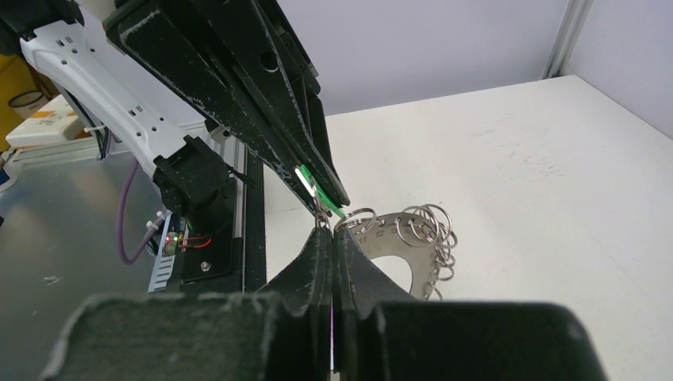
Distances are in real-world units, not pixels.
The distance separating the spot at pixel column 528, row 219 and the spot at pixel column 354, row 21 is roughly 476 mm.
Comparing how far the spot at pixel column 285, row 169 and the spot at pixel column 354, row 21 are from the camera, the nearer is the spot at pixel column 285, row 169.
The spot at pixel column 432, row 100 is more remote from the camera than the spot at pixel column 306, row 259 by 635 mm.
The spot at pixel column 140, row 178 is more remote from the camera than the spot at pixel column 528, row 219 by 148 mm.
Measured from the camera, the spot at pixel column 345, row 198 is 182 mm away.
